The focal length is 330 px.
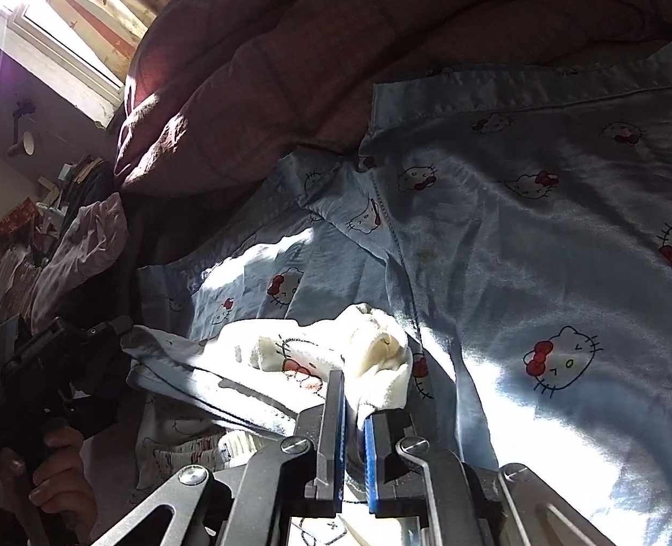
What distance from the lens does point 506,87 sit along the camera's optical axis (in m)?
0.20

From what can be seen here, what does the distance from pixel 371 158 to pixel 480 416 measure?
0.19 metres

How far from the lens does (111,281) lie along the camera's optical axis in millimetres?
323

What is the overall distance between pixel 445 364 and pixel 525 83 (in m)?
0.22

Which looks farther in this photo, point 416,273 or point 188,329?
point 188,329

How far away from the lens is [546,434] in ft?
0.30

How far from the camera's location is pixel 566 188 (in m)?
0.13

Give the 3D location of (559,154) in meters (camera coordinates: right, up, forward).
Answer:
(0.125, 0.070, 0.147)

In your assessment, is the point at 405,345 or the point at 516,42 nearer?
the point at 405,345

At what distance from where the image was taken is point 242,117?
28.4 centimetres

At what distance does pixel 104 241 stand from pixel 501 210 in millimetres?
372

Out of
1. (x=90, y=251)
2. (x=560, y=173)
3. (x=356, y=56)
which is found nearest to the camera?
(x=560, y=173)

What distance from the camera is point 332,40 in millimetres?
237

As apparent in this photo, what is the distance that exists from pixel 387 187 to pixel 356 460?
6.25 inches

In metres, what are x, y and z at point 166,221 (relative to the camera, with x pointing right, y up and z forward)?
(-0.235, 0.074, 0.414)

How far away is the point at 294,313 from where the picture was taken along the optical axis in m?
0.21

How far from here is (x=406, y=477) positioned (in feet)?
0.23

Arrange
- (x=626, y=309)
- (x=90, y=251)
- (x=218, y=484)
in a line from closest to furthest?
(x=218, y=484), (x=626, y=309), (x=90, y=251)

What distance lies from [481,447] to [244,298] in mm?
209

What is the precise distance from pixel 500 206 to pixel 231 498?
0.16 metres

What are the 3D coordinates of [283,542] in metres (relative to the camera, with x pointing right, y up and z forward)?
(-0.012, -0.054, 0.050)

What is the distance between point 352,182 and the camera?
0.24m

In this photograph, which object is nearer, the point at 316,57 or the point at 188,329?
the point at 316,57
